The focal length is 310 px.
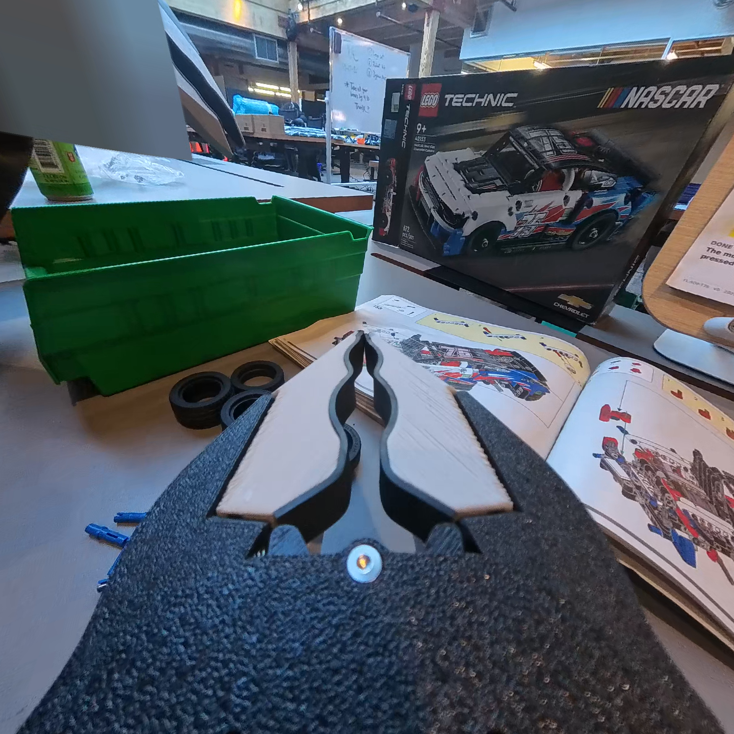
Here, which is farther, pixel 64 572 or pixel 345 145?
pixel 345 145

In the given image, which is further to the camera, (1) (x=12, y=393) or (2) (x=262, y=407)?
(1) (x=12, y=393)

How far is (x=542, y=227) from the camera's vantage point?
1.390 ft

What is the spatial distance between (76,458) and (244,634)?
23.5cm

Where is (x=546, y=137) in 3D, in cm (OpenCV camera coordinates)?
(22.6, -29.0, 38.8)

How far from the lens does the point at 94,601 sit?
14.3 centimetres

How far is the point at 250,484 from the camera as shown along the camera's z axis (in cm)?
6.9

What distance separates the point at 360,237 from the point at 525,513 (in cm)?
33.8

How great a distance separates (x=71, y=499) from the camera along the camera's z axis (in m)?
0.18

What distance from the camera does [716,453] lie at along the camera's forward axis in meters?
0.21

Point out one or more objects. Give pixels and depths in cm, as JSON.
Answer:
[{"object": "open instruction booklet", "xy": [476, 357], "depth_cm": 28.5}, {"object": "green bin", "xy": [190, 302], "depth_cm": 24.9}, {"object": "green can", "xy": [59, 171], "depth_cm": 41.1}]

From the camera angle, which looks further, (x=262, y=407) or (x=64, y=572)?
(x=64, y=572)

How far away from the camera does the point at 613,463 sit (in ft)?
0.60

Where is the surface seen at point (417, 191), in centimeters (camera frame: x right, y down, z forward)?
(9.2, -31.8, 55.8)

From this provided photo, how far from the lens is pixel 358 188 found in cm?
339.3

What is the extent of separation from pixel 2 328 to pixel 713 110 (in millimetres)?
712

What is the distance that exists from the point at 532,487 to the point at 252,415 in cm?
7.3

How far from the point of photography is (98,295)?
203 millimetres
